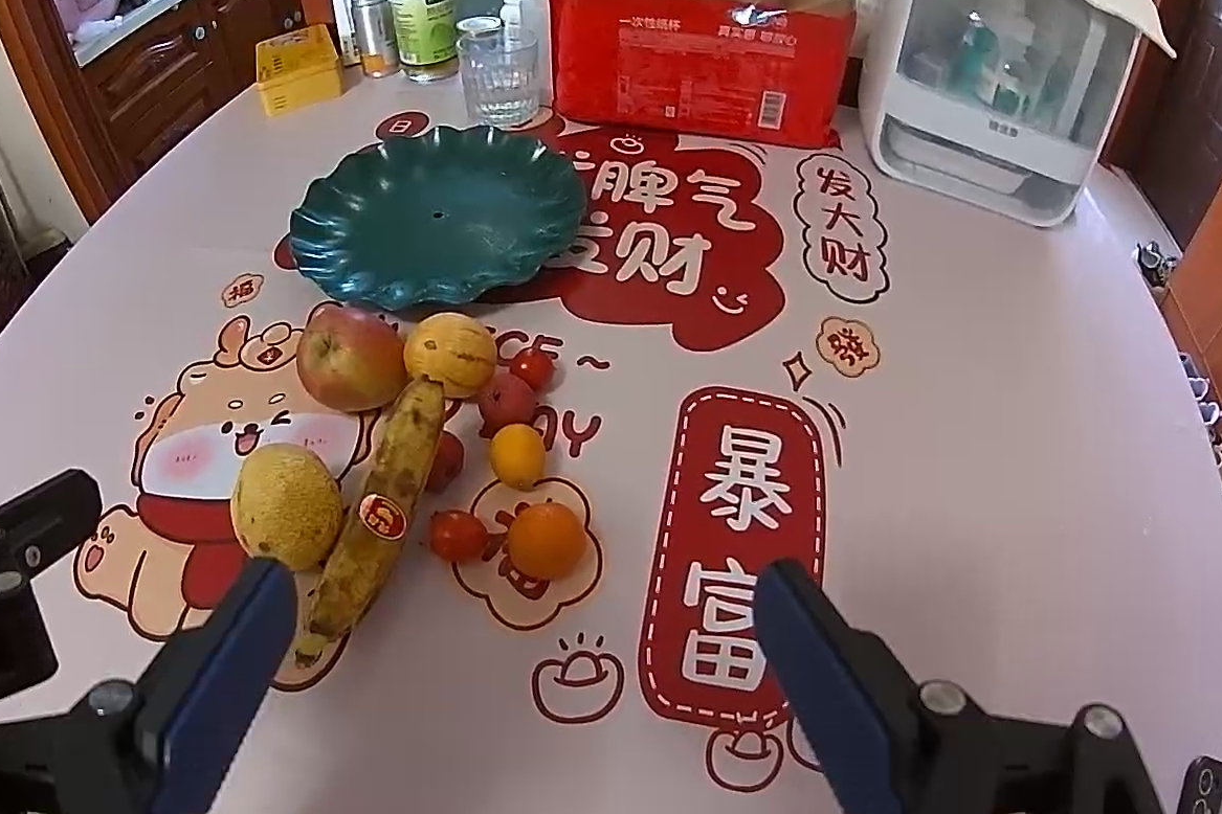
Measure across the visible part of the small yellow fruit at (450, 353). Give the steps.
Actual size ≈ 5.8 cm
Edge pixels: (408, 331), (494, 376)
Size in pixels = √((494 − 408)² + (376 − 331)²) = 97 px
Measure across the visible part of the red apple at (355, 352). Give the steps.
Actual size ≈ 6.1 cm
Edge pixels: (338, 411), (367, 313)
Size in pixels = √((367 − 338)² + (411 − 313)²) = 102 px
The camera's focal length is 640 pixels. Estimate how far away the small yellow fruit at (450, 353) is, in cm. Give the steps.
Depth = focal length × actual size ÷ size in pixels = 640 × 5.8 ÷ 97 = 38.3 cm
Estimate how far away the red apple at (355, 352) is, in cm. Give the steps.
Depth = focal length × actual size ÷ size in pixels = 640 × 6.1 ÷ 102 = 38.3 cm
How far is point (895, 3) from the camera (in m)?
0.427
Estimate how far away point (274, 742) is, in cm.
27.4
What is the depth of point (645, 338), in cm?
42.7
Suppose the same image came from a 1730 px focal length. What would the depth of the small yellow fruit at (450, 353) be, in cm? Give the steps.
Depth = focal length × actual size ÷ size in pixels = 1730 × 5.8 ÷ 97 = 103.4 cm
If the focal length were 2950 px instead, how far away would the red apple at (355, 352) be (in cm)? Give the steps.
Depth = focal length × actual size ÷ size in pixels = 2950 × 6.1 ÷ 102 = 176.4 cm
